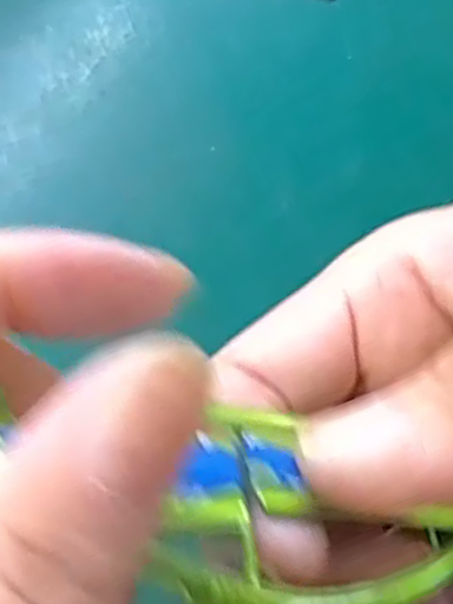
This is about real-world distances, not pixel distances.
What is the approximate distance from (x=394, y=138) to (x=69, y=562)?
0.691 feet

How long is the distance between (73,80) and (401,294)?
17.3 cm

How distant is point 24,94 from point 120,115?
0.033m

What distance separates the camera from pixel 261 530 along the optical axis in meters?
0.129

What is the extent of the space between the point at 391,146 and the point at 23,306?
0.187 meters

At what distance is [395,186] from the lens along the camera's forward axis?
282 mm

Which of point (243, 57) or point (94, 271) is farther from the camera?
point (243, 57)

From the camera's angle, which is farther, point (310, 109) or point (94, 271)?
point (310, 109)

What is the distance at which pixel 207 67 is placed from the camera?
293mm

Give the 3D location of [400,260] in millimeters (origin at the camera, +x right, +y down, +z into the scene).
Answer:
(31, -7, 159)

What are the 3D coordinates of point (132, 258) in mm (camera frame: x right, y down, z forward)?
(-13, -6, 128)

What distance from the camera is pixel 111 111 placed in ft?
0.954

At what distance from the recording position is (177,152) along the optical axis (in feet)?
0.943

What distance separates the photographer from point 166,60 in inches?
11.57

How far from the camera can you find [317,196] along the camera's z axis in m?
0.283

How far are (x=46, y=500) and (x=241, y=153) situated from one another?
19.6cm

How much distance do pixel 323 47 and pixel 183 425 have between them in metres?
0.210

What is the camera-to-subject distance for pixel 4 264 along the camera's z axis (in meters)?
0.121

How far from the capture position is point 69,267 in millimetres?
125

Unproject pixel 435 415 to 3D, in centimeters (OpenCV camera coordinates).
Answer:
(3.0, 1.6, 13.3)
